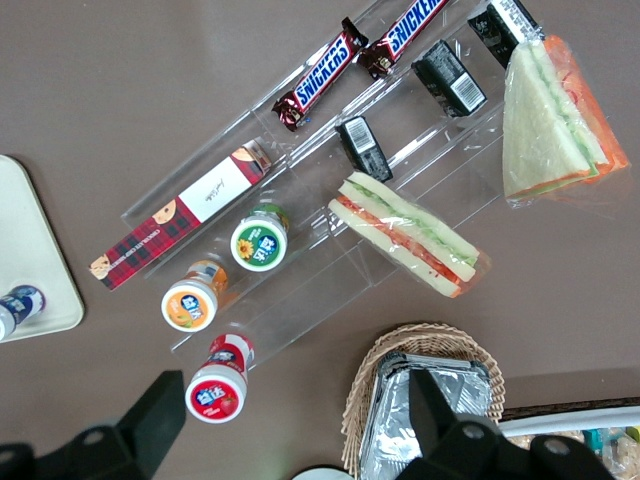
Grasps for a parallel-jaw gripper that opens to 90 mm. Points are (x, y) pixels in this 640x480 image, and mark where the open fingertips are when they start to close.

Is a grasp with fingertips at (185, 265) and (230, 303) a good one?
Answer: Yes

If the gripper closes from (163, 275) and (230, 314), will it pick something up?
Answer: Yes

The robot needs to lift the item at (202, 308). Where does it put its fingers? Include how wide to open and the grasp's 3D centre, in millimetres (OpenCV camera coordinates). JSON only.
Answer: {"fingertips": [[167, 277], [225, 315]], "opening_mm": 76, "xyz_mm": [-142, 62, 430]}

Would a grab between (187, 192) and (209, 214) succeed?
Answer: No

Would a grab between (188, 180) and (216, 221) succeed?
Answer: Yes

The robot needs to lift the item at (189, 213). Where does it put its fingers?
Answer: [[157, 203], [215, 223]]

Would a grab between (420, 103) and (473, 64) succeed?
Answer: Yes

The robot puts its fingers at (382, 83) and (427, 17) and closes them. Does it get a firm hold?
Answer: No

